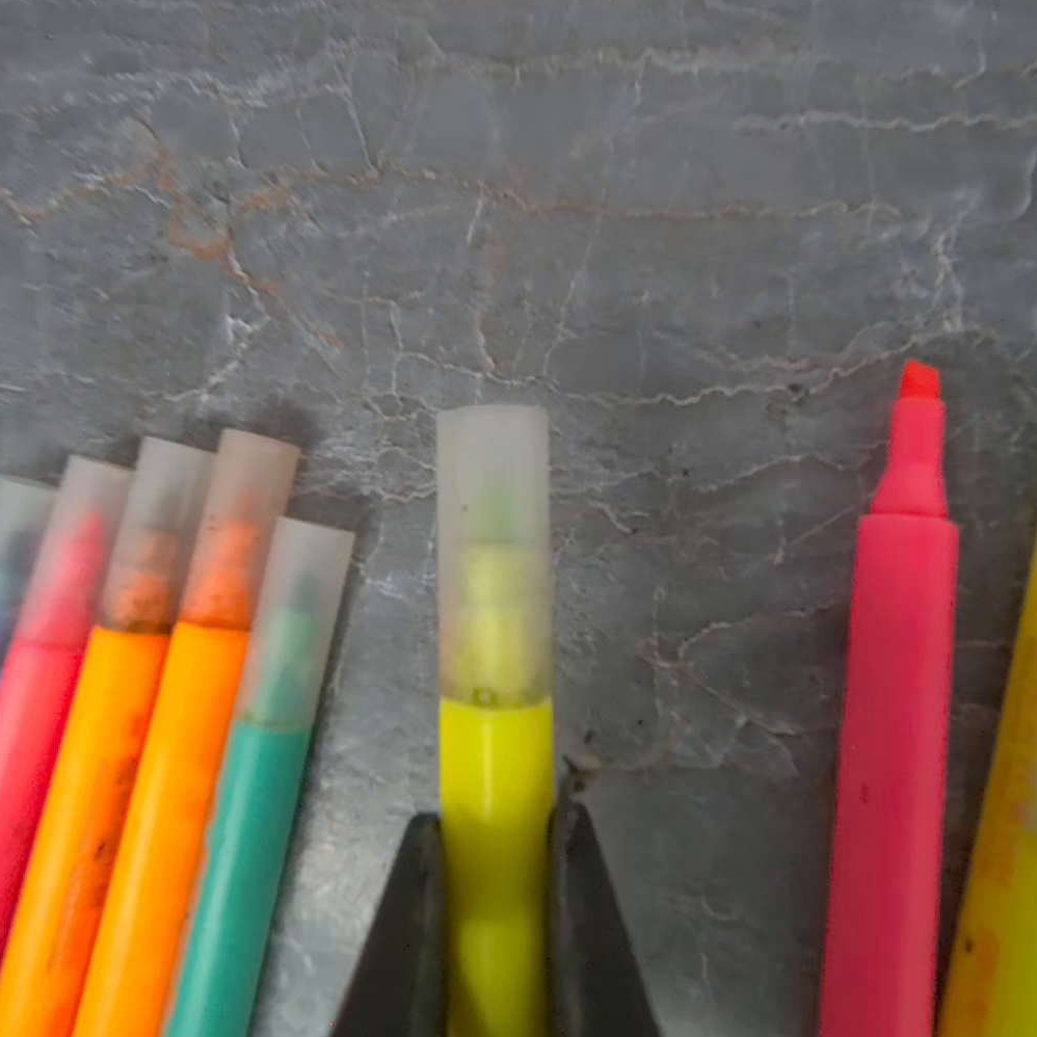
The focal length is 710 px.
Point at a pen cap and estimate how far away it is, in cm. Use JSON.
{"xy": [313, 550], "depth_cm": 13.3}
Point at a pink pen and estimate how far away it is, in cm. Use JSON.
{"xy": [880, 957], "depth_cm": 10.6}
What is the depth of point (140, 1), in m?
0.17
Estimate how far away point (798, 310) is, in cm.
13.5
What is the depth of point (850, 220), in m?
0.14
